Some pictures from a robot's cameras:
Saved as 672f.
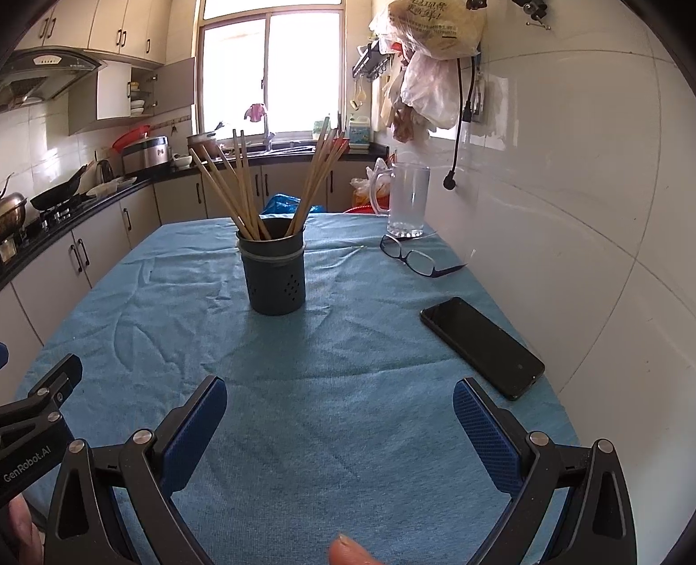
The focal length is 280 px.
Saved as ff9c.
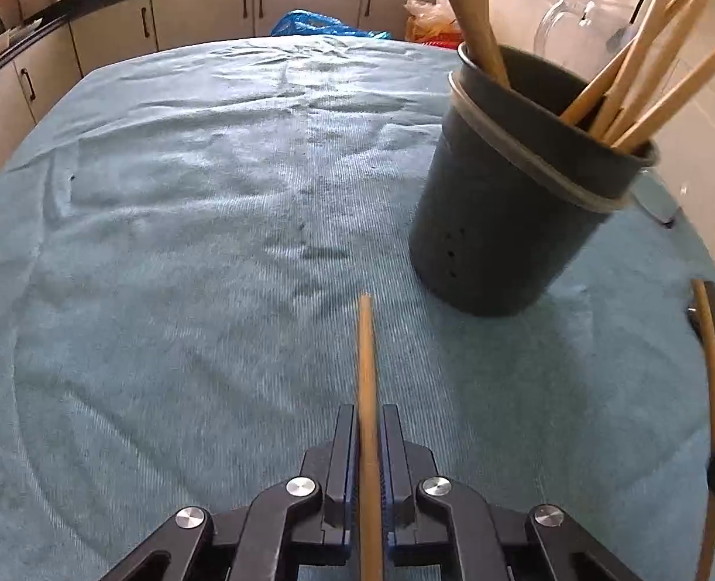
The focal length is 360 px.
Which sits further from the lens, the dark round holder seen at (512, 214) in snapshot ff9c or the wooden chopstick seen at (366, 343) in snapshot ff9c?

wooden chopstick

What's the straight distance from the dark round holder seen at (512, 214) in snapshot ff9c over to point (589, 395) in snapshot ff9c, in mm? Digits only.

101

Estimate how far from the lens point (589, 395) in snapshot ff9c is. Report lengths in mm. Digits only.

142

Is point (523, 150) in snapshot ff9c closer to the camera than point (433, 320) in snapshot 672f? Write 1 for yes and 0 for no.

1

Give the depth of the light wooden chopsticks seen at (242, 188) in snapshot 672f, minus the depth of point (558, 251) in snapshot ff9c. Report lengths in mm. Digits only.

186

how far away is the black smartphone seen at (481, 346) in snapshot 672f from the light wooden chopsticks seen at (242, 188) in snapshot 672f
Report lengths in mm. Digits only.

338

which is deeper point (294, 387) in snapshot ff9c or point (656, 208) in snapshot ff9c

point (656, 208) in snapshot ff9c

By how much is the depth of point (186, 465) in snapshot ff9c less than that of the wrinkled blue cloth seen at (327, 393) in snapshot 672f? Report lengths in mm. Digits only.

126

